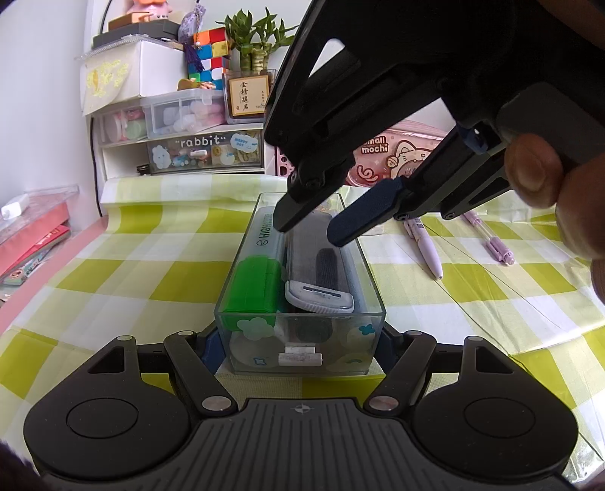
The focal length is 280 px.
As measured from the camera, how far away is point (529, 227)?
30.2 centimetres

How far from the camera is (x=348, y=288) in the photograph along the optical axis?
123mm

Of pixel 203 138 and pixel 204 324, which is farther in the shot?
pixel 203 138

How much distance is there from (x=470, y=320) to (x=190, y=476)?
184 mm

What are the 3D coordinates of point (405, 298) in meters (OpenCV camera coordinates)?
(0.073, 0.030, 0.188)

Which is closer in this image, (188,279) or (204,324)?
(204,324)

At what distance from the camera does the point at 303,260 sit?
0.137 m

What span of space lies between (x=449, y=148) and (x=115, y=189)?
313 mm

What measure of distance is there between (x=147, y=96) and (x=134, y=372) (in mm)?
301

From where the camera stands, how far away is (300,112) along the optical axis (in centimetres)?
7.3

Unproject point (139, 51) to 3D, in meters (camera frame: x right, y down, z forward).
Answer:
(-0.170, -0.214, 0.202)

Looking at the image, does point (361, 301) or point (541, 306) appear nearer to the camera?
point (361, 301)

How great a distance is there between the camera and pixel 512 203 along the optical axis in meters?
0.307

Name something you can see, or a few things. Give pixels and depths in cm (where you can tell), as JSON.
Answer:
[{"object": "clear rectangular box", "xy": [303, 310]}, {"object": "green-capped highlighter", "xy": [253, 287], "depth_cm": 11.9}]

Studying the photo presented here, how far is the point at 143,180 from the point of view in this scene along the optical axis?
27.1 cm

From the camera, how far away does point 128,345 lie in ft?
0.263

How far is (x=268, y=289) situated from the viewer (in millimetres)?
118

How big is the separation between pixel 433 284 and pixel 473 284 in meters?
0.038
